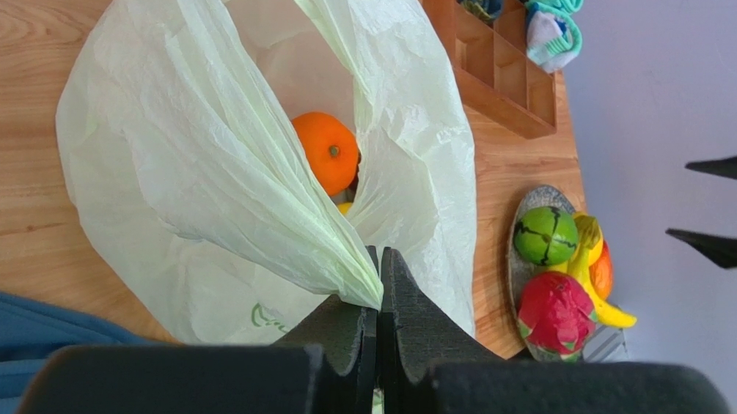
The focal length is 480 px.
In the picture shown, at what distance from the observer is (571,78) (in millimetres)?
901

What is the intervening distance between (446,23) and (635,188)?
1.682 feet

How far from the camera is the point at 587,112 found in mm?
885

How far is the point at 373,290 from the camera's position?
0.345 feet

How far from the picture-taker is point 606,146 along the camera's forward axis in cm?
86.5

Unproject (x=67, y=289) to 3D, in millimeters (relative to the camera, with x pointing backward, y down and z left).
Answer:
(-303, 52, 189)

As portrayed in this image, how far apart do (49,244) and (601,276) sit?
2.068 feet

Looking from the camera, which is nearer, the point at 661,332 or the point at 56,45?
the point at 56,45

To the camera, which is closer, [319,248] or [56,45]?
[319,248]

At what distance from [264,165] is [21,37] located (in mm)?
295

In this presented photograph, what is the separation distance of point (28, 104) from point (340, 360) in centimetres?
32.3

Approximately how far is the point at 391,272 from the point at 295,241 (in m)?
0.029

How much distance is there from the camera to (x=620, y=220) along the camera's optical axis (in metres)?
0.861

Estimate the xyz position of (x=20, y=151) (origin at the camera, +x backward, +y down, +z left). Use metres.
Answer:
(-0.295, -0.034, 0.213)

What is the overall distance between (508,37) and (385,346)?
0.675 metres

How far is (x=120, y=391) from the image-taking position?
0.106 ft

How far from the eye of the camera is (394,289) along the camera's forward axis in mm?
109

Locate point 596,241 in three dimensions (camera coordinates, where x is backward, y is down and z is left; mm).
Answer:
(-639, 47, -311)

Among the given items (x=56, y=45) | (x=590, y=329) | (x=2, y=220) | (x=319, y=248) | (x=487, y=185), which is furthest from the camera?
(x=487, y=185)

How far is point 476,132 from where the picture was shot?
644 millimetres

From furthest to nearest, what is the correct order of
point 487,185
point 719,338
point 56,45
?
point 719,338, point 487,185, point 56,45

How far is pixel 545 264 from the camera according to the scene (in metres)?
0.646
